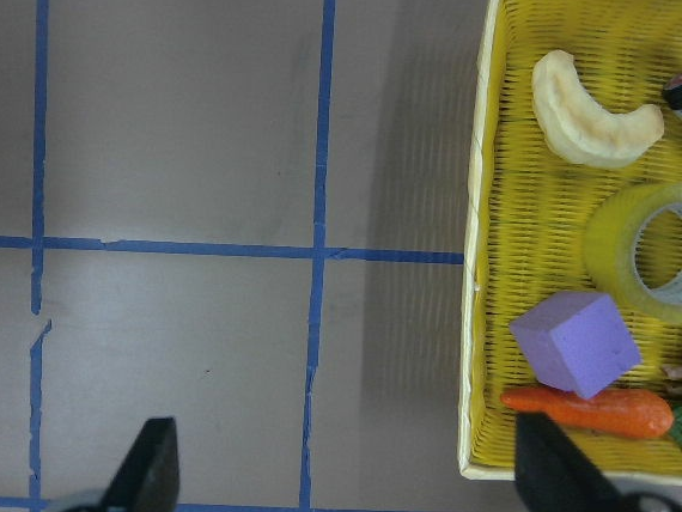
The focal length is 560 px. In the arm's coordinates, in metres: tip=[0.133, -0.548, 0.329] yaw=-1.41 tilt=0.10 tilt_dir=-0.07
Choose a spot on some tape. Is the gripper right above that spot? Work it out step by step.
Tape: at (616, 226)
Spot straight below the gripper: (310, 291)
Error right in the picture: about 0.243 m
Error up in the picture: about 0.052 m
Picture right, in the arm's axes = (cos(yaw), sin(yaw)) = (cos(-1.41), sin(-1.41)) = (0.160, -0.987)
Picture up, in the arm's axes = (-sin(yaw), cos(yaw)) = (0.987, 0.160)
Move = error right * picture right + error up * picture up = 0.243 * (0.160, -0.987) + 0.052 * (0.987, 0.160) = (0.090, -0.232) m
Target = tip + move = (0.133, -0.548) + (0.090, -0.232) = (0.223, -0.780) m
Distance to move = sqrt(0.090^2 + (-0.232)^2) = 0.249 m
Lined up (within 0.02 m)? 0.249 >= 0.02, so no
